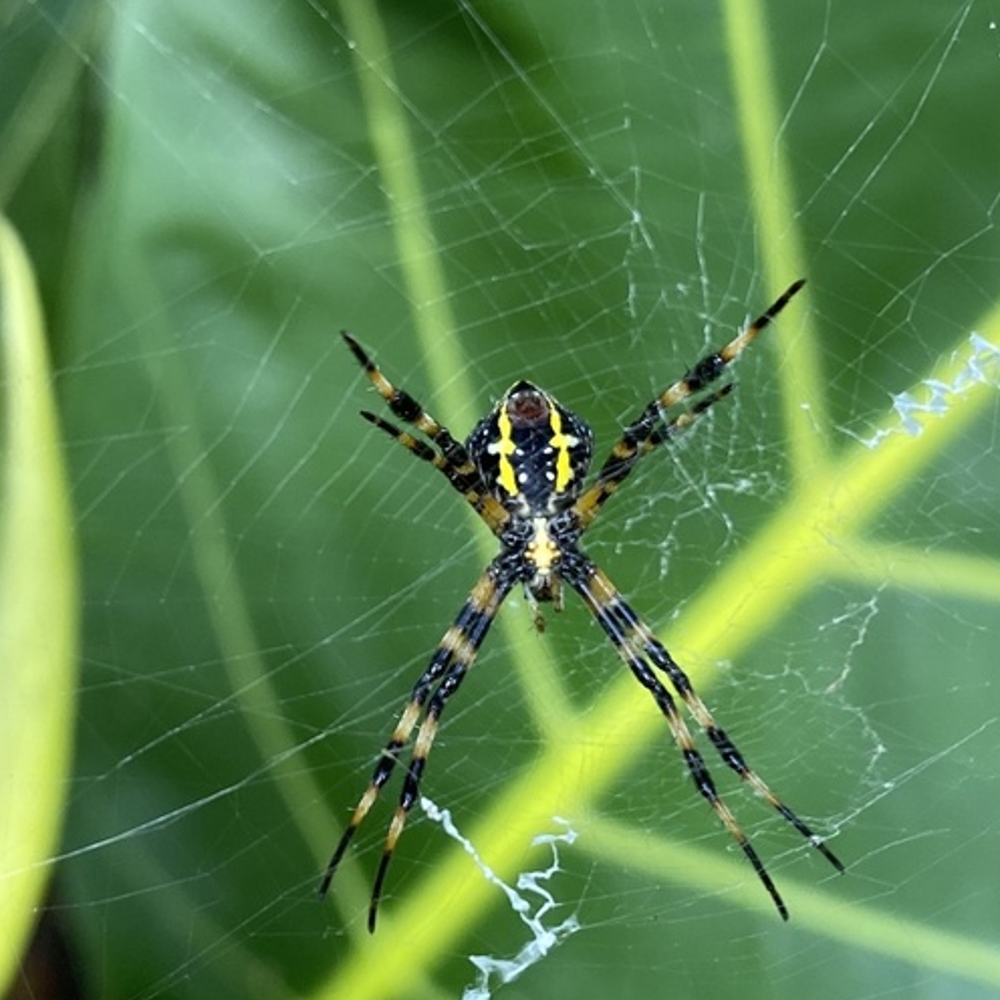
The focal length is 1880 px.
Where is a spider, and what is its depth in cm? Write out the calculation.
Pixel: (555, 559)
Endpoints: (373, 924), (561, 404)
Size in pixels = sqrt((561 - 373)^2 + (924 - 404)^2) = 553 px
True size: about 3.2 cm
Depth = focal length * true size / size in pixels = 1880 * 3.2 / 553 = 10.9 cm
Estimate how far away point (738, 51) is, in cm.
8.3
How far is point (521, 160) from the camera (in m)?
0.087
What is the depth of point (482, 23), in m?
0.086
